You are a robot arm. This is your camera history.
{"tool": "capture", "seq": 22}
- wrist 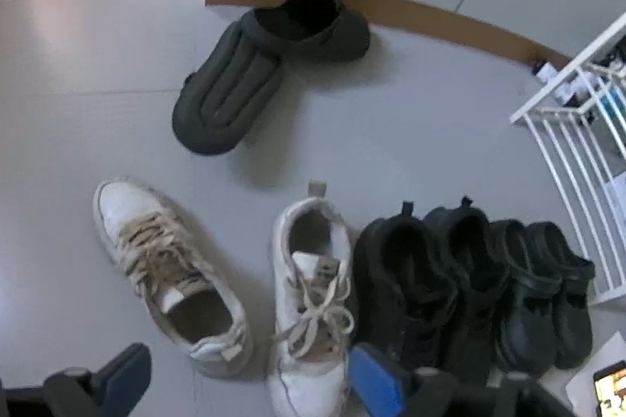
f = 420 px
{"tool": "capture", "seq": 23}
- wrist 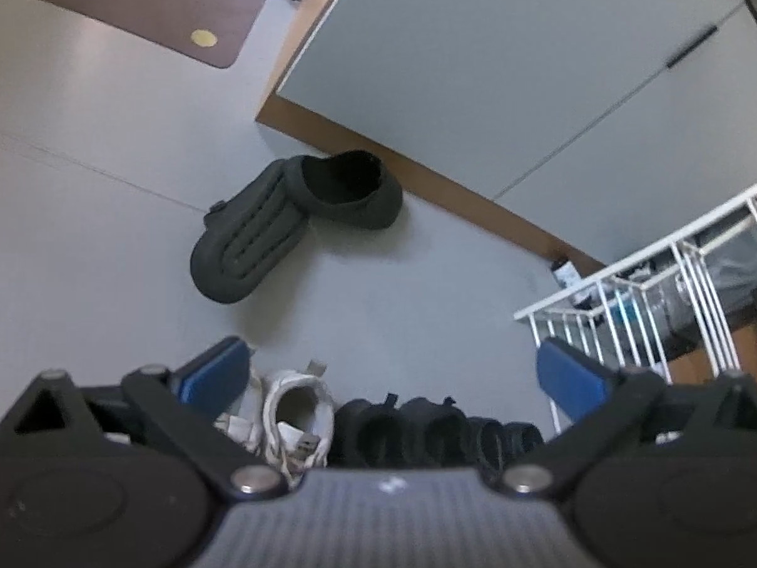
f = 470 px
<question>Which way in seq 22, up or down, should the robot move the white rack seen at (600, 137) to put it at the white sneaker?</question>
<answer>Down.</answer>
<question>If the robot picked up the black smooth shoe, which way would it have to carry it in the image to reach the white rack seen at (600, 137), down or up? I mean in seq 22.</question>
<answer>Up.</answer>
